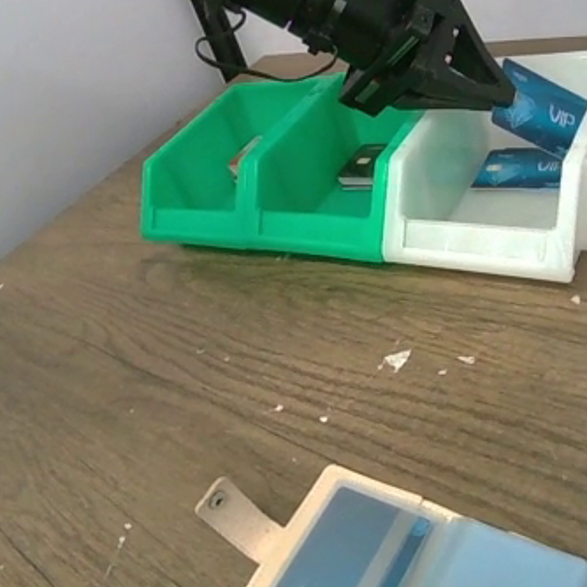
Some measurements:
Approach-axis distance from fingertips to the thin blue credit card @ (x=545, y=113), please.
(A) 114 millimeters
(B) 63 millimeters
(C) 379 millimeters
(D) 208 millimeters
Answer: C
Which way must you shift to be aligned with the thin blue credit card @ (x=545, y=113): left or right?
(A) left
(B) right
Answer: B
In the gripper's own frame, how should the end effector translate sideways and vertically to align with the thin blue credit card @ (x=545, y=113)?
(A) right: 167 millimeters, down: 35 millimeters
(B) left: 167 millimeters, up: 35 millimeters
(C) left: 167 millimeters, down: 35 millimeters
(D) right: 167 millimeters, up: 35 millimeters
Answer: A
